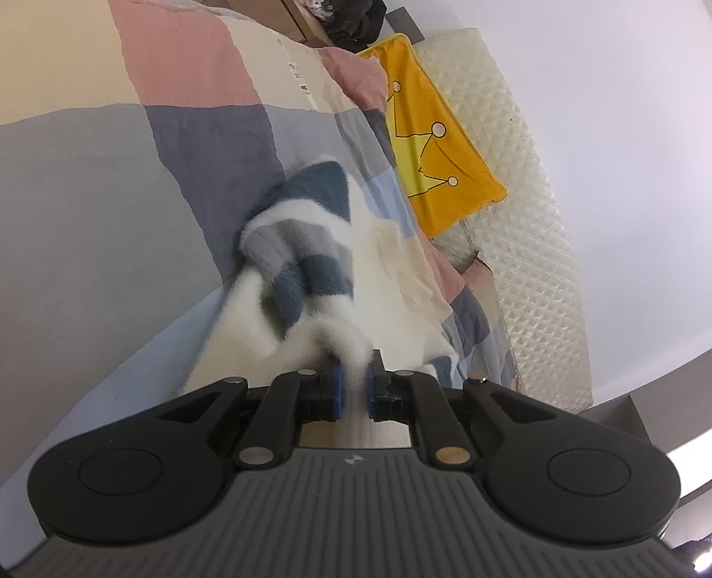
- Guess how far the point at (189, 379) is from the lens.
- 16.6 cm.
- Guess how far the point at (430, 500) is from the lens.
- 4.8 cm.
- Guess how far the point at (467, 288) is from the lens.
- 96.6 cm.
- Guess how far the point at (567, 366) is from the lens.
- 128.3 cm.
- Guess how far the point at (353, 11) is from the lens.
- 81.2 cm.
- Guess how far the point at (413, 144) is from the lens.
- 91.2 cm.
